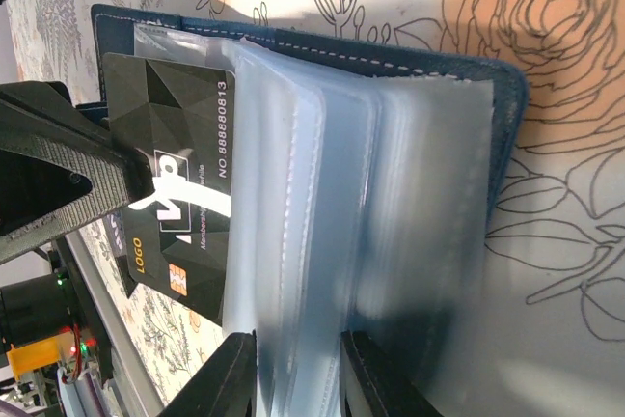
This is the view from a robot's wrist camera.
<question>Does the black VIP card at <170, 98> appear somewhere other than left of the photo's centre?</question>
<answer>No.</answer>
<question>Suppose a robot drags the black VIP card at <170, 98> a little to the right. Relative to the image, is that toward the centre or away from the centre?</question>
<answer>Toward the centre.</answer>
